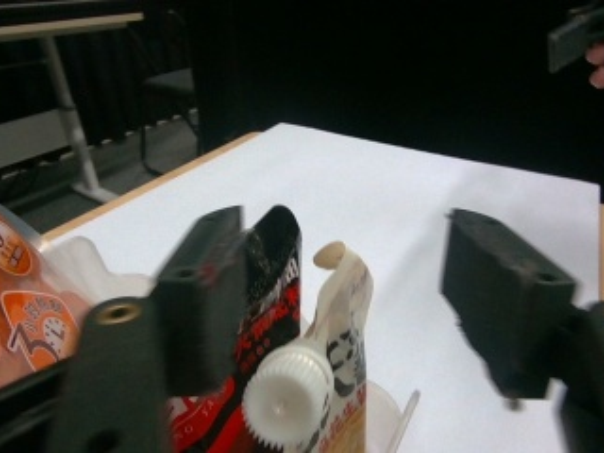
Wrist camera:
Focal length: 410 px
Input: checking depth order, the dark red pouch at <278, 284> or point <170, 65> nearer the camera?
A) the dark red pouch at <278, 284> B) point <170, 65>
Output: A
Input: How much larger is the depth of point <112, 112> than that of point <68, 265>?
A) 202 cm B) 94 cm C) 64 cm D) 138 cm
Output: A
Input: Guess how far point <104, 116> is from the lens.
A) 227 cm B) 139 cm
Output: A
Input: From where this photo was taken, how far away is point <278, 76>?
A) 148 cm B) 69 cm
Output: A
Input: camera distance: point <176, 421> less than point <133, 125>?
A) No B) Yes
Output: B
